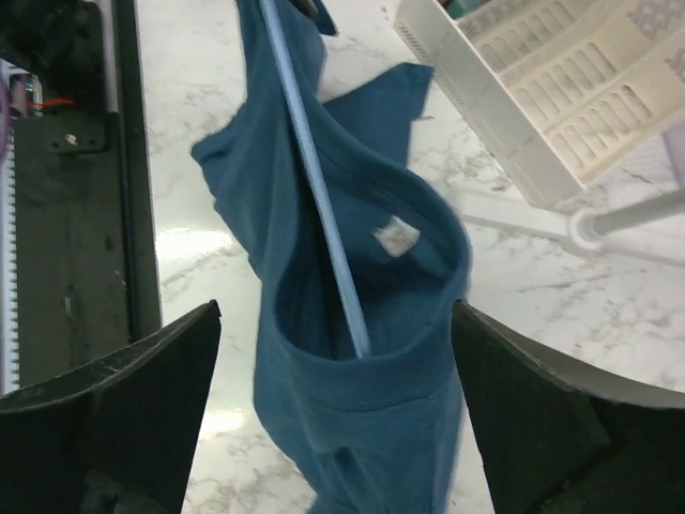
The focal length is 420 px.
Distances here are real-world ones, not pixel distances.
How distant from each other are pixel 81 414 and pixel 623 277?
63.2cm

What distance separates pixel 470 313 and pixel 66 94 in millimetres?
547

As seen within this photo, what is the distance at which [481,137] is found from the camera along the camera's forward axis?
21.88 inches

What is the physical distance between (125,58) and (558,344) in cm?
65.3

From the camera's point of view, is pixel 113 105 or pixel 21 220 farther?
pixel 113 105

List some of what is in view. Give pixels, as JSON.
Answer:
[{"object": "teal t-shirt", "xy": [364, 428]}]

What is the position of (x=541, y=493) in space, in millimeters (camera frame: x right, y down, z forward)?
(42, 49, 86)

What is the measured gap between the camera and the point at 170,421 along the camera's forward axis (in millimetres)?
107

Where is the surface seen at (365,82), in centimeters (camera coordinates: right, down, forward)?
(3.3, -23.3, 55.5)

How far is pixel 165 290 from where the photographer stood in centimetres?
47.7

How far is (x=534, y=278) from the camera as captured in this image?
1.742 feet

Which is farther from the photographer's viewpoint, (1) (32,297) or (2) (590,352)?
(2) (590,352)

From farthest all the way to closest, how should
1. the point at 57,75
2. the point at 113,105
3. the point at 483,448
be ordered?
the point at 113,105 → the point at 57,75 → the point at 483,448

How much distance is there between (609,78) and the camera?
601 millimetres

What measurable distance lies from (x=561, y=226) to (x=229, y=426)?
46.5 centimetres

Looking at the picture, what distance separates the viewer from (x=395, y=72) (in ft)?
1.796

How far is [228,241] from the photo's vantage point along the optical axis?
496 millimetres

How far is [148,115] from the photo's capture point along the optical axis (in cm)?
51.3
